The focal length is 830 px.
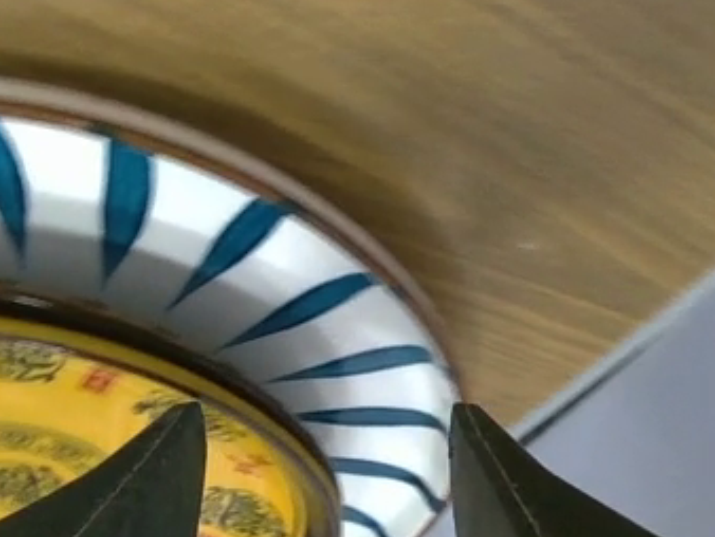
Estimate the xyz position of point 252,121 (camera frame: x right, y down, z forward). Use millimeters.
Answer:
(-19, -26, 149)

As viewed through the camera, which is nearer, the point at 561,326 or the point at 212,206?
the point at 212,206

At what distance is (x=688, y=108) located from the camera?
0.493 feet

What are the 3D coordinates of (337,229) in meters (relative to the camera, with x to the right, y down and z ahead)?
(-0.004, -0.007, 0.149)

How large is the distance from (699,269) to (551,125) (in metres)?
0.055

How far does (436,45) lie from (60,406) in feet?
0.348

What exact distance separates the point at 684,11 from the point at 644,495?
0.160 m

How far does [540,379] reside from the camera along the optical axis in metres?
0.206

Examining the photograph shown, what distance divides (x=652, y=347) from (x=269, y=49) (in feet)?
0.578

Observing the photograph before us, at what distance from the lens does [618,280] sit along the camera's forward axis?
7.15 inches

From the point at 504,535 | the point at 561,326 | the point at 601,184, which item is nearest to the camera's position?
the point at 504,535

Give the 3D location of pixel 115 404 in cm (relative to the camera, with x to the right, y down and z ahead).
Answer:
(-5.1, 2.9, 17.3)

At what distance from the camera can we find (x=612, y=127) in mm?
153

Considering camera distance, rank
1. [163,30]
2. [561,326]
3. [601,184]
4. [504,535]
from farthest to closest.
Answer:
[561,326]
[601,184]
[163,30]
[504,535]

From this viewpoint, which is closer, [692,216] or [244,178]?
[244,178]

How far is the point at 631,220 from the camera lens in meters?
0.169

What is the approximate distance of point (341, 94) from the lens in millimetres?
146

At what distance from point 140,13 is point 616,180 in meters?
0.092

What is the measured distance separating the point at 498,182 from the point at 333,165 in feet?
0.105

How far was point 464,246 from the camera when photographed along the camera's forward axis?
17.2cm

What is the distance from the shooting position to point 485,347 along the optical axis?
0.643 ft

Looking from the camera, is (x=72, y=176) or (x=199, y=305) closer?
(x=72, y=176)

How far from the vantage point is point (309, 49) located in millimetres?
139
